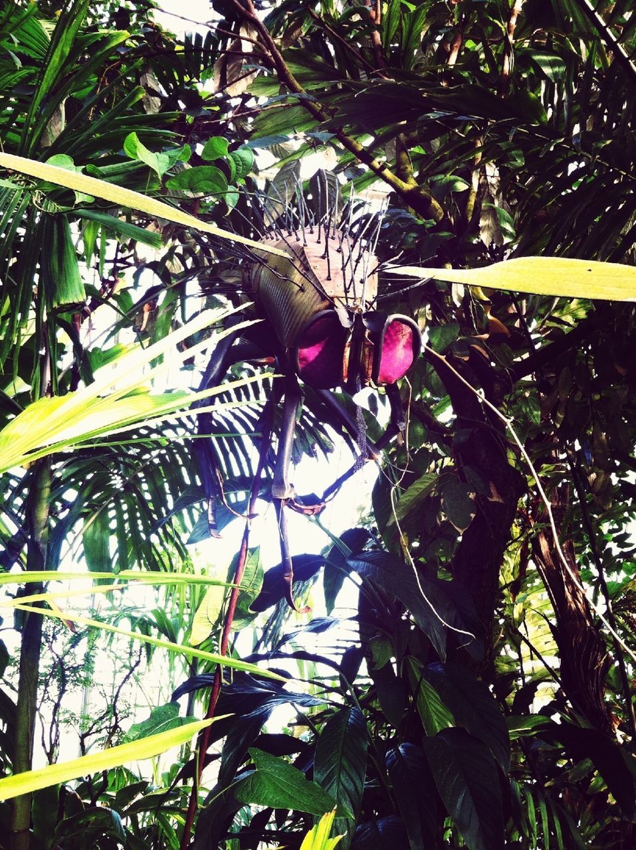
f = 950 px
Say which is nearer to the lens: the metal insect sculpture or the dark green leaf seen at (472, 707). metal insect sculpture
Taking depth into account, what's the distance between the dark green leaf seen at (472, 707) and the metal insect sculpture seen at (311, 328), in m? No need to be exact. 1.1
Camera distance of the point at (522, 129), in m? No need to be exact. 2.2
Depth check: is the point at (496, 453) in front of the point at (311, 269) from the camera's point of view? No.
